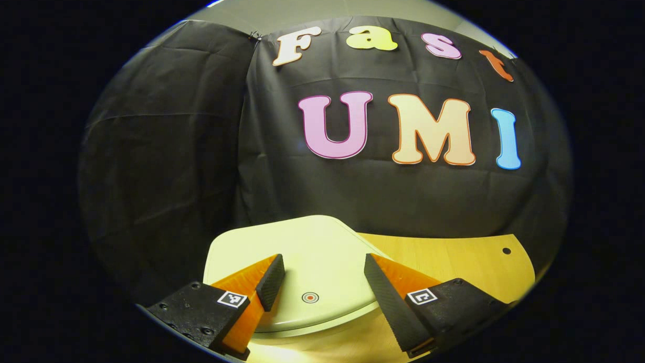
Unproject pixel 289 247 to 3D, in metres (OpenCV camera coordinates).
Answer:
(-0.039, 0.091, 0.183)

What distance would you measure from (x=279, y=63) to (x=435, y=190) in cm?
94.2

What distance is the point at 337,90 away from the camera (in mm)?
548

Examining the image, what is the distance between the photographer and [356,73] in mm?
509

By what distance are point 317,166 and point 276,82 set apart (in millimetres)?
496

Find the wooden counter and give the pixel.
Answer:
[459, 266]

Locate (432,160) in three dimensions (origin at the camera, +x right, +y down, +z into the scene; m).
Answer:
(0.392, -0.085, 0.493)

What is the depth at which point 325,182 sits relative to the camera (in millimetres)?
663

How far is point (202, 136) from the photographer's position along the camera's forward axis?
51.6 centimetres

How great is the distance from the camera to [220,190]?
65.4cm

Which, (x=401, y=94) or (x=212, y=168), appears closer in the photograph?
(x=401, y=94)

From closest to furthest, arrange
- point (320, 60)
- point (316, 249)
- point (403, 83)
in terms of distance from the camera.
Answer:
point (316, 249), point (403, 83), point (320, 60)

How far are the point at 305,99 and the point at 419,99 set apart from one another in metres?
0.440

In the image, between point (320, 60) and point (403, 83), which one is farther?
point (320, 60)

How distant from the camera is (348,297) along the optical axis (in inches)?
4.29

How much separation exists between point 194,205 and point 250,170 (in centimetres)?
33.9

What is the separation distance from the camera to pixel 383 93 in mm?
495

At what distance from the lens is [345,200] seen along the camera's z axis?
0.655 m
